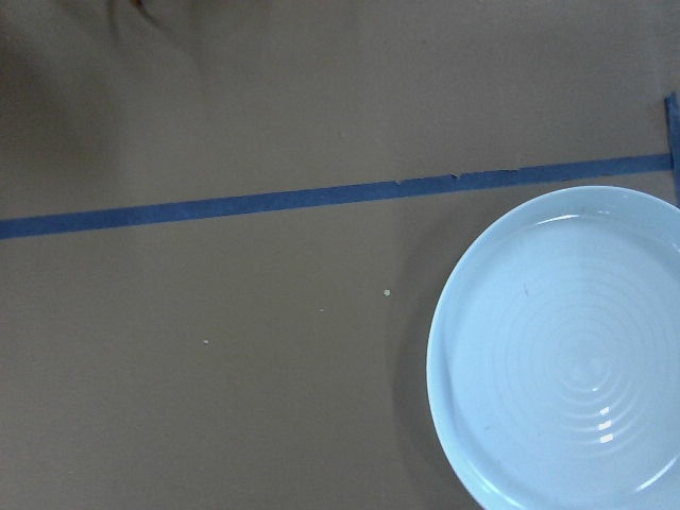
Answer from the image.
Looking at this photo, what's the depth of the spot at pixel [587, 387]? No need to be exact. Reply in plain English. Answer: I'd estimate 27cm.
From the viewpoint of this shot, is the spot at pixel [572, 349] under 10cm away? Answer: No
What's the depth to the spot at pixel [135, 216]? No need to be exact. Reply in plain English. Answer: Somewhere near 25cm.
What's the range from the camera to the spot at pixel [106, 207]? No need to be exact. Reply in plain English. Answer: Estimated at 25cm.
